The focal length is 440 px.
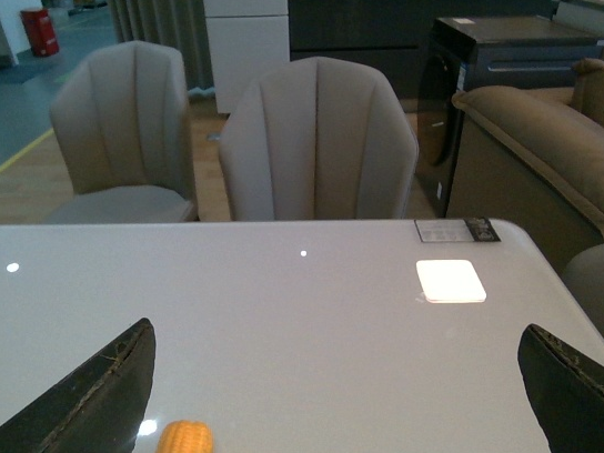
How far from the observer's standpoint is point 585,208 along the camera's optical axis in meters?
1.086

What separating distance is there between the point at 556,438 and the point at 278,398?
45.3cm

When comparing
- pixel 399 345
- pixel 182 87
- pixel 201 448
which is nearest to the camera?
pixel 201 448

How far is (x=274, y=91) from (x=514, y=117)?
86.4 cm

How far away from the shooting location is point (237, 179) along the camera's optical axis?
1.000 metres

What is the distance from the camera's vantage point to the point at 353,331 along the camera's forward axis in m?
0.602

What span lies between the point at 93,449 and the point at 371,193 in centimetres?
99.3

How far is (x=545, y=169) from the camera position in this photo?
1.247 m

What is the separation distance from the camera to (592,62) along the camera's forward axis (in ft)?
4.822

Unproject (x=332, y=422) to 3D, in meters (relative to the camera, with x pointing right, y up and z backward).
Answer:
(0.033, -0.213, -0.473)

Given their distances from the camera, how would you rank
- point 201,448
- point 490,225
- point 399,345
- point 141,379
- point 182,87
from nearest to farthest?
point 141,379, point 201,448, point 399,345, point 490,225, point 182,87

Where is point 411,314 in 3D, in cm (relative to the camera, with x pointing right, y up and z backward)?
(15.6, -12.6, -62.9)

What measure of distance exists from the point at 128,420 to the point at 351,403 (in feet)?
1.480

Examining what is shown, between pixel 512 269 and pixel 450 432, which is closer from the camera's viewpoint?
pixel 450 432

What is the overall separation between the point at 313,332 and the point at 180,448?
0.253 m

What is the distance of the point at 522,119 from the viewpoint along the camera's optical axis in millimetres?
1401

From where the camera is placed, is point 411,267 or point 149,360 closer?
point 149,360

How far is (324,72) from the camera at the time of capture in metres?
1.016

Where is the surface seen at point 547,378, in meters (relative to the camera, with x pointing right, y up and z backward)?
(0.050, -0.031, -0.088)

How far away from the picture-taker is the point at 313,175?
3.506 feet

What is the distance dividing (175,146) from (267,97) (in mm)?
445

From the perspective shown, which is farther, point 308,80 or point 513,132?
point 513,132

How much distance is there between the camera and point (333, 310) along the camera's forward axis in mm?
639
